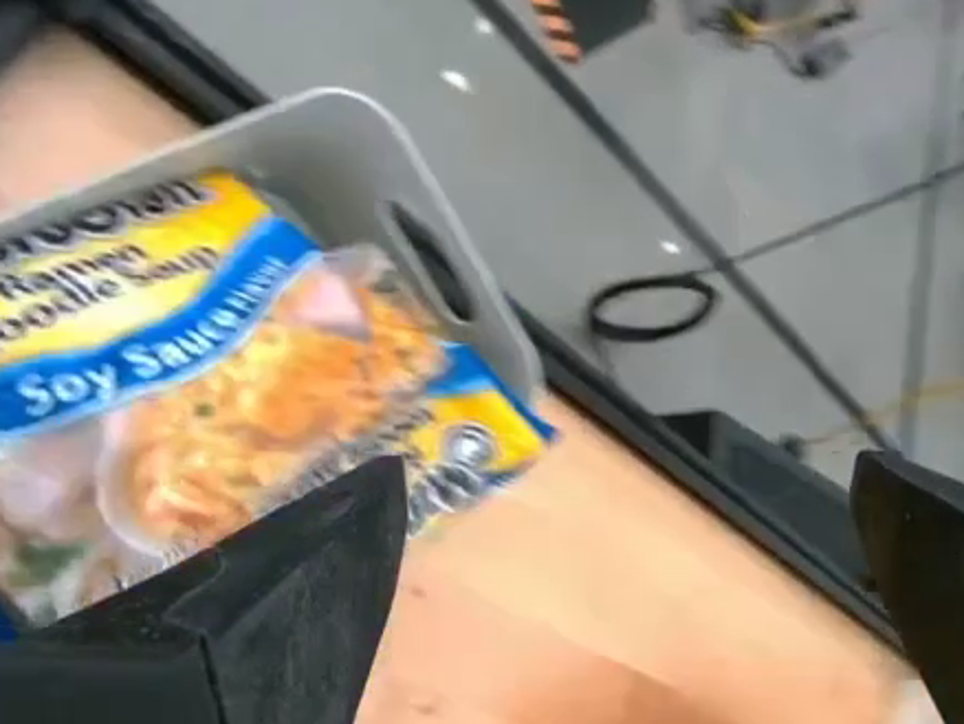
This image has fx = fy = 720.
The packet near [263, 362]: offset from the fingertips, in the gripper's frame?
Left 11.1 centimetres, down 2.4 centimetres, forward 12.0 centimetres.
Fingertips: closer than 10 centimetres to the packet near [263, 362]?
No.
